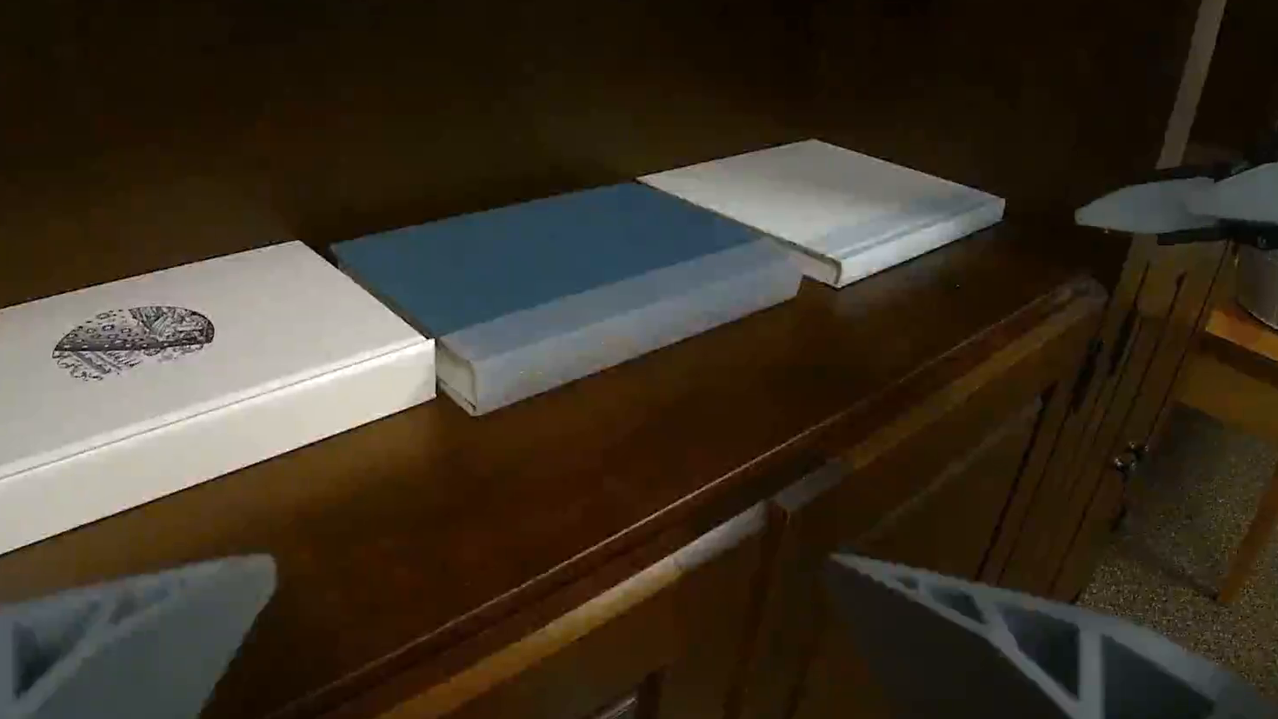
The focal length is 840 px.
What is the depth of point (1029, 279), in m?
0.57
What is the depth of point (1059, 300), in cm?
56.2
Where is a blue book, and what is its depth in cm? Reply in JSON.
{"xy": [544, 292], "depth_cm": 44.9}
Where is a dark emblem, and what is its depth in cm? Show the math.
Position in the image: (111, 340)
Opposite edges: (54, 359), (204, 316)
Apparent size = √((204 - 54)² + (359 - 316)²) = 156 px
Actual size ≈ 7.1 cm
Depth = focal length × actual size / apparent size = 840 × 7.1 / 156 = 38.2 cm
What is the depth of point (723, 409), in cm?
41.8
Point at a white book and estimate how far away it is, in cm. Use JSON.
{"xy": [42, 418], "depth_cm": 32.8}
